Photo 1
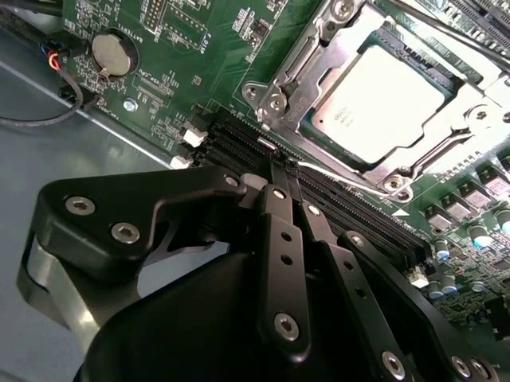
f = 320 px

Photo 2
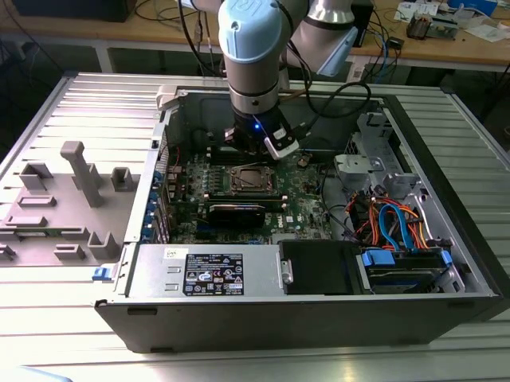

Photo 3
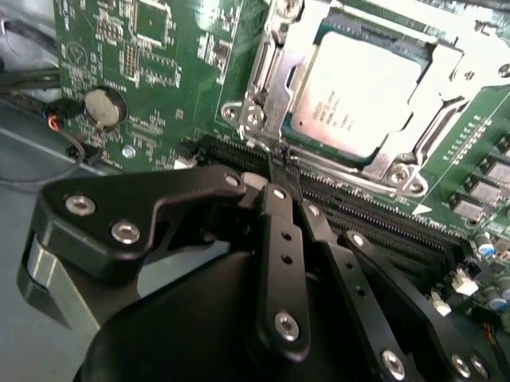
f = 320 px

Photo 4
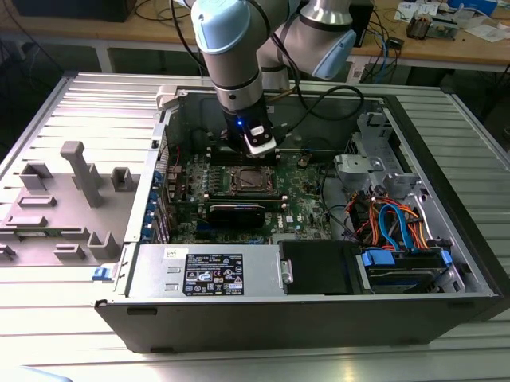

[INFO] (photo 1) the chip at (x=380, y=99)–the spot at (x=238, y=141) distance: 7.2cm.
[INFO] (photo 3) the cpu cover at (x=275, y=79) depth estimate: 13.0cm.
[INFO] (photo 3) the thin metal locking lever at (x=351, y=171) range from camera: 14.4cm.
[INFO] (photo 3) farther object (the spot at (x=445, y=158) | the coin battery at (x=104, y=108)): The coin battery at (x=104, y=108).
